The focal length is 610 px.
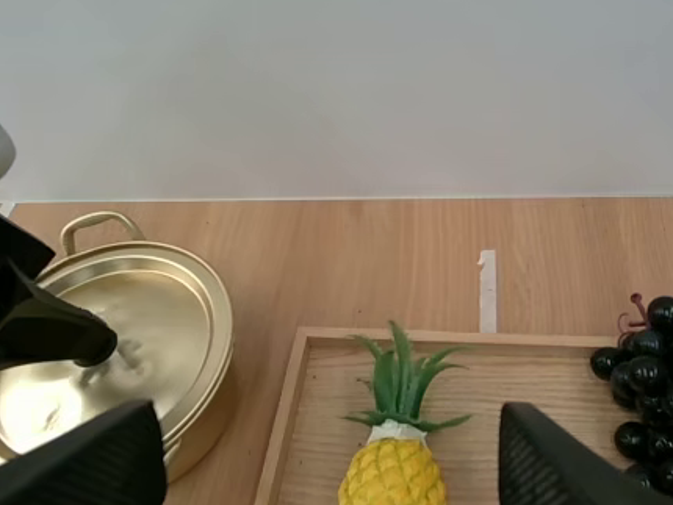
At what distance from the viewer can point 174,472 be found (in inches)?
14.83

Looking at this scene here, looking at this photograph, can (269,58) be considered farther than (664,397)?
Yes

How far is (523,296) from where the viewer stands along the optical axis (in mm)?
432

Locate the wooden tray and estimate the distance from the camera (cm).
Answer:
(268, 483), 35.3 cm

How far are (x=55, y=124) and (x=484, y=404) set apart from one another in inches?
16.03

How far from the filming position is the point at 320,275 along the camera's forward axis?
1.577 feet

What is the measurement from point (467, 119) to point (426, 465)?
10.10 inches

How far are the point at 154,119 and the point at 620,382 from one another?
392 mm

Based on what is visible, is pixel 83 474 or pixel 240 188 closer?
pixel 83 474

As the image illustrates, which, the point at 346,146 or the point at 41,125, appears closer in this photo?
the point at 346,146

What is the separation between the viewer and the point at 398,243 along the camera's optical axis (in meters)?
0.49

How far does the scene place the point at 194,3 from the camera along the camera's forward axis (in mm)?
412

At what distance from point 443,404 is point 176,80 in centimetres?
30.4

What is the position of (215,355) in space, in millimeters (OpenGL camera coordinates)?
(-70, -60, -360)

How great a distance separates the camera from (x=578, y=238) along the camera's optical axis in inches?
17.96

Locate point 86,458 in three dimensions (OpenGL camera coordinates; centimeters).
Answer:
(-3.7, -3.1, -9.3)

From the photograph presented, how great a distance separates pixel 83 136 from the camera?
20.77 inches

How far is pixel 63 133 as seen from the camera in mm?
528
